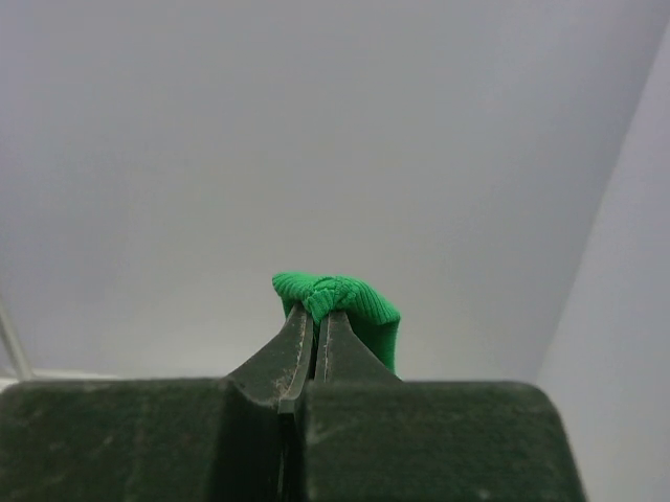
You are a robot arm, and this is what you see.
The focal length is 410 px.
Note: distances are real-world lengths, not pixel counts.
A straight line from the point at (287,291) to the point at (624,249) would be 66 centimetres long.
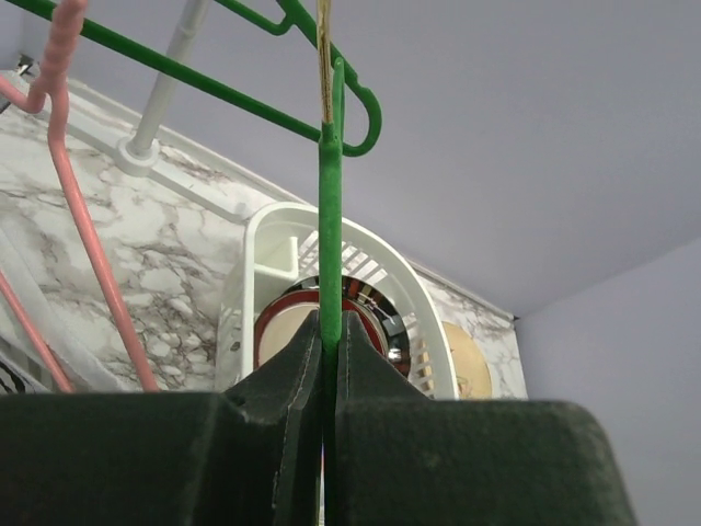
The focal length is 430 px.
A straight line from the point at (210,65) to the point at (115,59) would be 15 centimetres long.
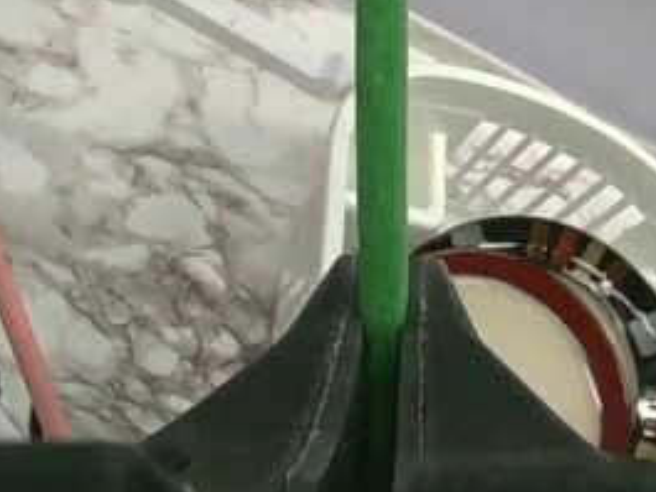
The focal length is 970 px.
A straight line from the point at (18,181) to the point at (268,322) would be 19 centimetres long.
